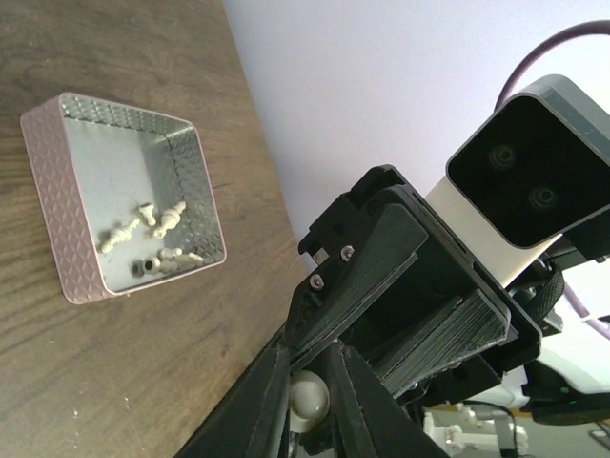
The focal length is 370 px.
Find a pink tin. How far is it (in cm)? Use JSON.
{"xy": [48, 181], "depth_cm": 30.2}
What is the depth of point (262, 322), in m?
0.581
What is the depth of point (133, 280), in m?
0.377
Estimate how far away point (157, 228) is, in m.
0.413
